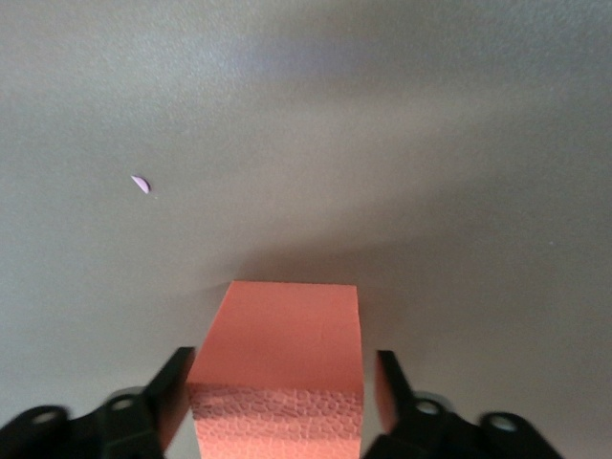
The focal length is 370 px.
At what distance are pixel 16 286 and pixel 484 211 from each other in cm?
22.0

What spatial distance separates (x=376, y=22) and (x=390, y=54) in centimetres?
1.1

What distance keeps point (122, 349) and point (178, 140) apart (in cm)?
12.0

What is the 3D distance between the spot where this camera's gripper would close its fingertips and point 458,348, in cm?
8.5

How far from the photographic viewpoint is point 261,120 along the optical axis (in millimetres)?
140

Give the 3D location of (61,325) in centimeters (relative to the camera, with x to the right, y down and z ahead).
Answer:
(-12.8, 4.8, 19.0)

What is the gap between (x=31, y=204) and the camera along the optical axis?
161 millimetres

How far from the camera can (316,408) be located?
0.112 m

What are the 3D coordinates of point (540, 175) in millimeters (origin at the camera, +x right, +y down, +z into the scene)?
(90, -23, 142)

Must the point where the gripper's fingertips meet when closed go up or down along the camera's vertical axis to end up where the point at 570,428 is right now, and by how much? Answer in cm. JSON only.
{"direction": "down", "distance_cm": 4.4}

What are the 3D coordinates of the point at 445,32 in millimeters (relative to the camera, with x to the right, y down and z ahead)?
(46, -68, 124)

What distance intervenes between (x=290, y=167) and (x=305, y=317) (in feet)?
0.193

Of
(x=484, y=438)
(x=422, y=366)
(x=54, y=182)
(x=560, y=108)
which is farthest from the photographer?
(x=422, y=366)

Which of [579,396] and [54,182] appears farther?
[579,396]

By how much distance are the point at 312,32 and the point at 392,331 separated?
13.4 cm

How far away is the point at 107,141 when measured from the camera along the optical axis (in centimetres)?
14.7

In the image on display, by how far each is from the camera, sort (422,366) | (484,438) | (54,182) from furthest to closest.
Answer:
(422,366) → (54,182) → (484,438)

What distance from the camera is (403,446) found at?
0.088 m

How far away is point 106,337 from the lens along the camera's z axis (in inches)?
7.54

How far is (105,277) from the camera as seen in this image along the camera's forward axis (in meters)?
0.175

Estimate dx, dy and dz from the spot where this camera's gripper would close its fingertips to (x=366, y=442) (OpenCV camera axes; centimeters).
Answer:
(4.4, 6.0, 5.1)

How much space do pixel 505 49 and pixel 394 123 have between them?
4.3 centimetres

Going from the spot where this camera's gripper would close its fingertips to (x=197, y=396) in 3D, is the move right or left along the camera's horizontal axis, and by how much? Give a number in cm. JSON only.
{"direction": "left", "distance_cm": 2.5}

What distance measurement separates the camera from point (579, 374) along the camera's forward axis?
183 millimetres

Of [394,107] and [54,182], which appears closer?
[394,107]

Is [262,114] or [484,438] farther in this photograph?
[262,114]

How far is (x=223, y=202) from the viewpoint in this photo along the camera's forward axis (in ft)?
0.509
